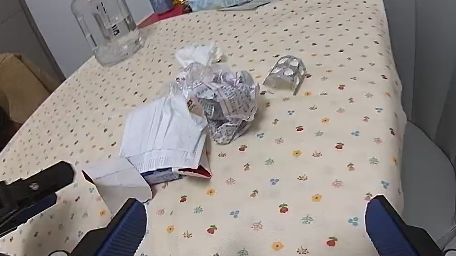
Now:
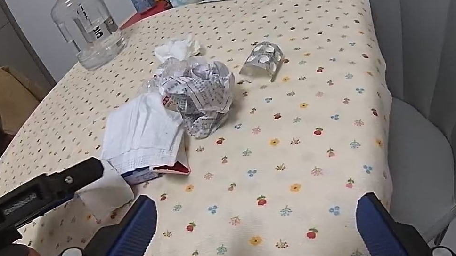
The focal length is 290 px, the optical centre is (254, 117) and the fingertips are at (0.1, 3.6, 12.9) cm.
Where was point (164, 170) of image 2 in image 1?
[187, 172]
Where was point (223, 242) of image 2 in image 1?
[244, 245]
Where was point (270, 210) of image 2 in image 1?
[291, 218]
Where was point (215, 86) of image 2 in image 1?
[243, 94]
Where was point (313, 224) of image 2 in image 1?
[333, 233]
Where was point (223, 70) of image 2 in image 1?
[249, 79]
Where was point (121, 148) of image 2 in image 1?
[142, 147]
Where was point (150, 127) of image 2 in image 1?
[173, 129]
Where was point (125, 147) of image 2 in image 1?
[146, 147]
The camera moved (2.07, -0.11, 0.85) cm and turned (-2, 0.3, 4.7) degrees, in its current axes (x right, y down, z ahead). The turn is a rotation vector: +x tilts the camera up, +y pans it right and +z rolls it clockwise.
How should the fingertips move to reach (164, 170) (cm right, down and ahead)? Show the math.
In image 1: (187, 172)
Lens distortion: too large to triangulate
Depth ≈ 23.6 cm
Right of the camera ≈ -7.7 cm
Down from the camera ≈ 4.5 cm
Offset = (right, down, depth) - fingertips = (-7.7, 4.5, 23.6) - (0.1, 3.6, 12.9) = (-7.8, 0.9, 10.7) cm
Is that point where the fingertips would close? no
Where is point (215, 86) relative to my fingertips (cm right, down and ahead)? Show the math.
In image 1: (243, 94)
Lens distortion: small
With the camera's turn undone = (243, 94) rotated by (2, -0.3, -4.7) degrees = (239, 85)
Shift in x = 239 - 215 = 24 px
Pixels from centre = 239 - 254 = -15 px
Depth = (focal length · move right - pixels from centre · move ahead) / shift = (290 · 2.07 - (-15) · 0.85) / 24 = (600.3 - (-12.75)) / 24 = 613.05 / 24 = 25.5 cm
Right of the camera = (x - centre x) · depth / focal length = (215 - 254) · 25.5 / 290 = -3.4 cm
Down from the camera = (y - centre y) · depth / focal length = (86 - 117) · 25.5 / 290 = -2.7 cm
Offset = (right, down, depth) - fingertips = (-3.4, -2.7, 25.5) - (0.1, 3.6, 12.9) = (-3.5, -6.3, 12.6) cm
Is that point where the fingertips would close? no
